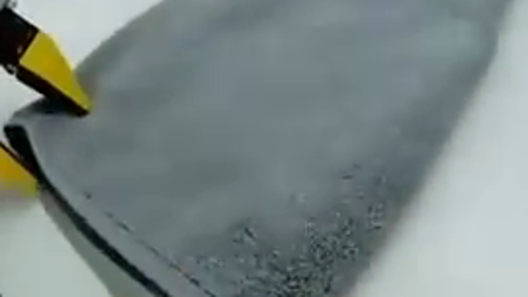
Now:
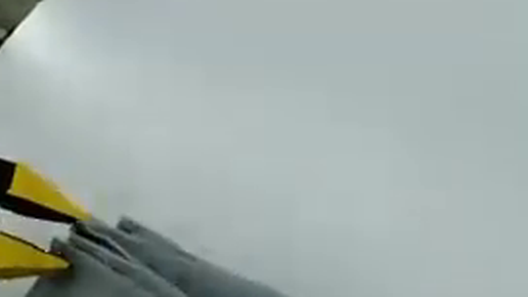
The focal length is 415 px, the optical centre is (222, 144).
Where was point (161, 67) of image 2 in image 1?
out of view
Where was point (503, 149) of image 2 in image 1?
out of view
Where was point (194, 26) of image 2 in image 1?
out of view
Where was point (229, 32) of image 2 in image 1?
out of view
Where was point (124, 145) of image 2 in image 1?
out of view
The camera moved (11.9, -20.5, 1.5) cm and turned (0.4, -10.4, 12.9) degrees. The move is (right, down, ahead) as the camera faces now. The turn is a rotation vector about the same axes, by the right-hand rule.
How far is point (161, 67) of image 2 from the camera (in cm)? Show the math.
Same point in image 1: out of view, so can't triangulate
Depth by eye ≈ 36.0 cm
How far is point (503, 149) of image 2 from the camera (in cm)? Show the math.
Same point in image 1: out of view, so can't triangulate
Depth by eye ≈ 17.2 cm
